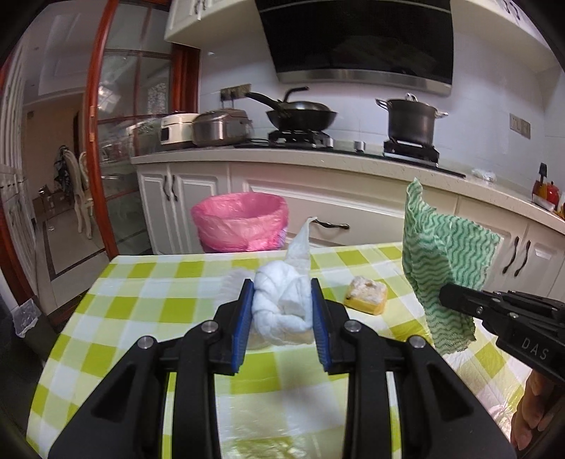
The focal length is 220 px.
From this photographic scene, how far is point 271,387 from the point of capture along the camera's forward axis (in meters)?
0.198

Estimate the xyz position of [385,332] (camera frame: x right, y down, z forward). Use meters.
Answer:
(0.148, 0.144, 0.264)

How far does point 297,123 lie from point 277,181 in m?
0.280

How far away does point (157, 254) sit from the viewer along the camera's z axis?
1279 millimetres

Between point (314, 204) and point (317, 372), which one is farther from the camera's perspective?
point (314, 204)

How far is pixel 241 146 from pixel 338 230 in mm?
463

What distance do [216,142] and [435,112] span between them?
100.5 cm

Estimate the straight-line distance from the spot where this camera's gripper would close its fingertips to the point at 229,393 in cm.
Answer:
16.4

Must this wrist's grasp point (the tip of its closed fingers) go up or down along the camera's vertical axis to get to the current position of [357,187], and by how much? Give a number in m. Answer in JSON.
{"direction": "up", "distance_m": 0.158}

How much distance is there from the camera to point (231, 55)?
1.098 meters

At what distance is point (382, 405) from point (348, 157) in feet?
1.834

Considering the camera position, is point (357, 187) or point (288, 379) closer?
point (288, 379)

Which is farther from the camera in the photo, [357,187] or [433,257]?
[357,187]

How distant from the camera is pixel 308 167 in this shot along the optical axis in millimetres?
606

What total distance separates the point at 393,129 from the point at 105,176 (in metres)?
1.542

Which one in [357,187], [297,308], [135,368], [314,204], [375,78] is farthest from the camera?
[375,78]

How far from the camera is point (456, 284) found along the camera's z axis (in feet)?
0.403

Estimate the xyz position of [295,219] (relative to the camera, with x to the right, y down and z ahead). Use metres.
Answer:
(0.045, -0.041, 0.699)

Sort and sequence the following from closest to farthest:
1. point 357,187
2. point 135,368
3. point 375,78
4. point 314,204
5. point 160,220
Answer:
point 135,368 → point 357,187 → point 314,204 → point 375,78 → point 160,220

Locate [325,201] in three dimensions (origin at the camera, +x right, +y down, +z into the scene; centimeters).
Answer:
(12.8, -9.1, 63.0)

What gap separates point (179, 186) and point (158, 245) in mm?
536

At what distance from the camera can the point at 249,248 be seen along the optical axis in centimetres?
48.4

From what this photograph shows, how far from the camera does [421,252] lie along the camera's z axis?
0.125m

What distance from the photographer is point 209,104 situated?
4.345 ft

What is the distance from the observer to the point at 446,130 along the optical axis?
0.764m

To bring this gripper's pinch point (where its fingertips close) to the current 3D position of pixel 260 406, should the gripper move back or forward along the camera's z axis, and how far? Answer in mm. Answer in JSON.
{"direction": "forward", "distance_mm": 45}

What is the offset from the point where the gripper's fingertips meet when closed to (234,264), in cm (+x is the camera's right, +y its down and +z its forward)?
(-9.3, 3.0, 29.5)
